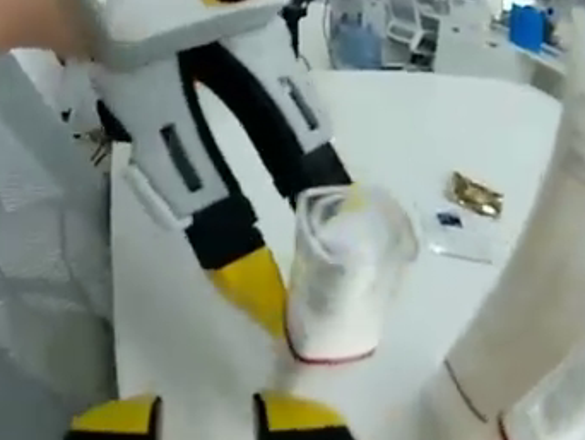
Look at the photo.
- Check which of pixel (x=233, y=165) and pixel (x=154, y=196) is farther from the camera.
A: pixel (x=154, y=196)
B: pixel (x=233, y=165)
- B
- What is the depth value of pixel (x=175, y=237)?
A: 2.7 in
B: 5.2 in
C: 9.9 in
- C
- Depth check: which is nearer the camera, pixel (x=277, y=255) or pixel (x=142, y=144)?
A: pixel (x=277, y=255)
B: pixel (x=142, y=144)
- B
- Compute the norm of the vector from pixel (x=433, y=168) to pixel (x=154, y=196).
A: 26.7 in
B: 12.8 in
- B
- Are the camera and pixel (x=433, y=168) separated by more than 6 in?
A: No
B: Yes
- B
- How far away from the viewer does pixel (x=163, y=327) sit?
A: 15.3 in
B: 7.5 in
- B
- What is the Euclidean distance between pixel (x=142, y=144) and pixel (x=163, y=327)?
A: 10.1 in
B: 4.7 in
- B
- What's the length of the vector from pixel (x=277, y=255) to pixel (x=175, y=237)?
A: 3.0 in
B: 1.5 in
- A
